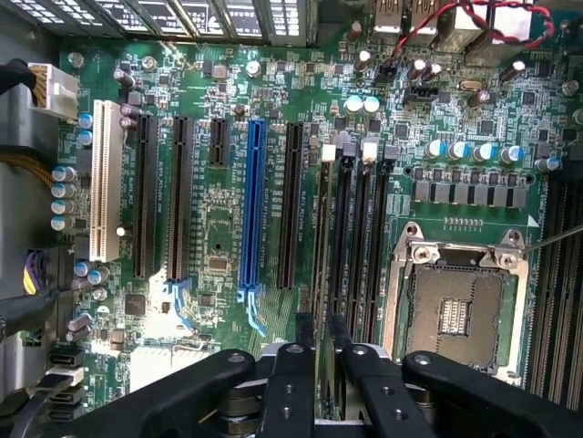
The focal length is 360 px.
(1) Please tell me the depth of pixel <301, 422> as seen from the camera. Measure in inches.
Solution: roughly 2.9in
(2) Going by depth from the camera, is pixel <172, 400> the nearer one relative to pixel <361, 152>? (yes/no)
Solution: yes
(3) How far is pixel <109, 145> from where the picture was taken, in inches?
Solution: roughly 7.5in
(4) Next: pixel <472, 15> or pixel <540, 281>, which is closer to the camera?
Solution: pixel <472, 15>
(5) how far away is pixel <513, 315> from the camera in this shot
Measure in inches.
Solution: roughly 7.9in
(6) How far does pixel <540, 281> sit from pixel <109, 145>, in inches?
Solution: roughly 9.8in
